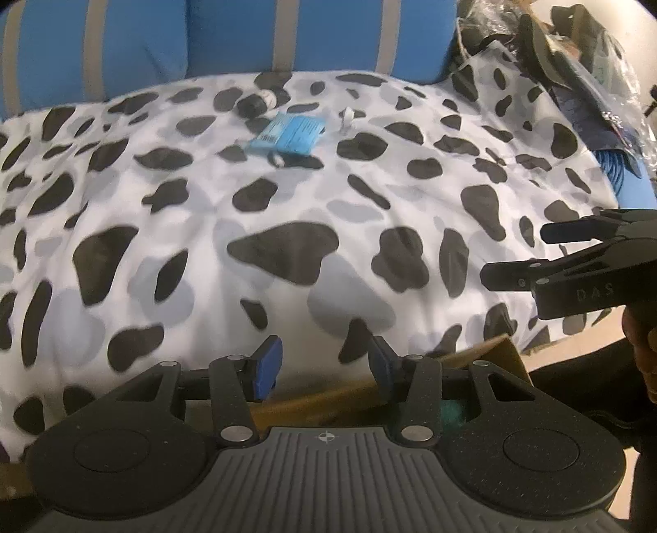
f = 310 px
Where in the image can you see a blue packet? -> (286, 133)
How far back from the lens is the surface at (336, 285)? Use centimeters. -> 28.5
